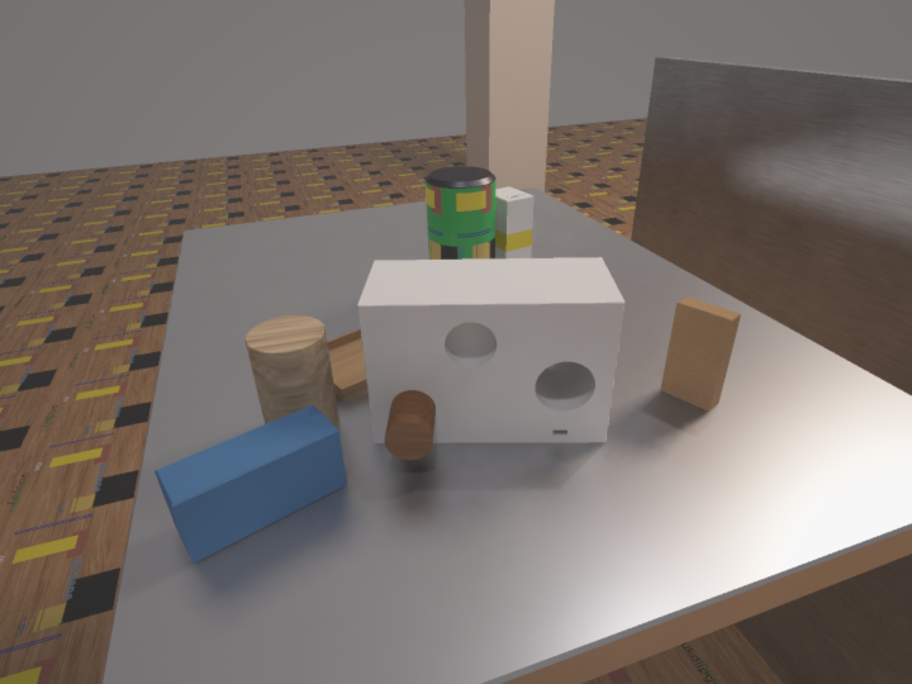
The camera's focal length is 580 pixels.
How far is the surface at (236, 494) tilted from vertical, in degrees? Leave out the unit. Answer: 0
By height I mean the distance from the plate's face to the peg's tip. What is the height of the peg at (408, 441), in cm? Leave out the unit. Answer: 3.3
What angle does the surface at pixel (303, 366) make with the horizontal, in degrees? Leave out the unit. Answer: 90
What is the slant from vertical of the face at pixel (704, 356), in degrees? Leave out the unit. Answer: 0
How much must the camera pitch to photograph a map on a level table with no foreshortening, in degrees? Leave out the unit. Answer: 60
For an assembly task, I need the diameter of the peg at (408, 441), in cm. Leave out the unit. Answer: 3.0
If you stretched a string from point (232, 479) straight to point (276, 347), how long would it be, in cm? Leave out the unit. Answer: 8.3
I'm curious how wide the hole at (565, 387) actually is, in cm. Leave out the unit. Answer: 3.8
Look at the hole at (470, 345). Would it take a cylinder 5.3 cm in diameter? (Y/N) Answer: N
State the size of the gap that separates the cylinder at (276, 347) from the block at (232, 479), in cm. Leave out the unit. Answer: 0.8
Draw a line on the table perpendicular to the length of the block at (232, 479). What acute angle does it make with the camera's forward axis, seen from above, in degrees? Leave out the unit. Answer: 38
